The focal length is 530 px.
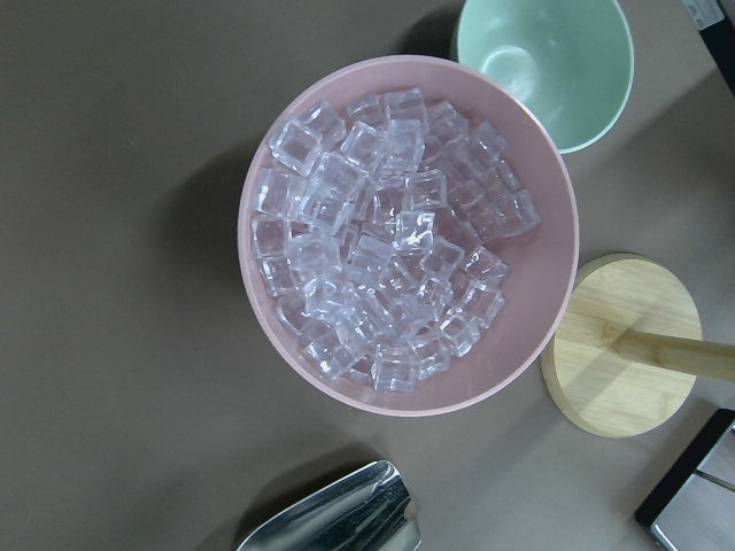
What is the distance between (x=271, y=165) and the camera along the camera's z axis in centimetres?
28.1

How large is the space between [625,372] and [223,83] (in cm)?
37.5

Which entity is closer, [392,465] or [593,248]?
[392,465]

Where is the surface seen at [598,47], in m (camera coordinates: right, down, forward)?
(0.168, -0.166, 0.388)

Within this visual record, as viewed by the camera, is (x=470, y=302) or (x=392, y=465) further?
(x=392, y=465)

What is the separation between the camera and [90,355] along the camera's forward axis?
340 mm

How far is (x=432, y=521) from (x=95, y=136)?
1.180ft

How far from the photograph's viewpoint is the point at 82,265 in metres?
0.338

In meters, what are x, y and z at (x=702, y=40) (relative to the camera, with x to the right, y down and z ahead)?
(0.289, -0.203, 0.459)

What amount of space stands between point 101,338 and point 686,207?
1.543 ft

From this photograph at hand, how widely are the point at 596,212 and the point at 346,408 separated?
0.255m

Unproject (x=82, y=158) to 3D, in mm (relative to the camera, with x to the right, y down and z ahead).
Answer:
(-182, -73, 337)

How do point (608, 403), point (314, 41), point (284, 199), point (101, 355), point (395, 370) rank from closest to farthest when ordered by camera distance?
point (284, 199)
point (395, 370)
point (101, 355)
point (314, 41)
point (608, 403)

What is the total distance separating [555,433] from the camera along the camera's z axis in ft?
1.402

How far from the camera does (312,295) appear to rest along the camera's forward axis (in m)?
0.309

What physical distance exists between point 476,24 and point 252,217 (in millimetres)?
225

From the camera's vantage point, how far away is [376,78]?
298 mm

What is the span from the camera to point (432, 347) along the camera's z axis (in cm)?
33.8

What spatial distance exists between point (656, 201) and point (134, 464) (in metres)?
0.449

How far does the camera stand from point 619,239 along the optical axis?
0.440 meters

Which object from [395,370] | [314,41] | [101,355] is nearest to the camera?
[395,370]

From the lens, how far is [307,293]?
30.9cm

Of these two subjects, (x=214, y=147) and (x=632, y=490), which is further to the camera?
(x=632, y=490)
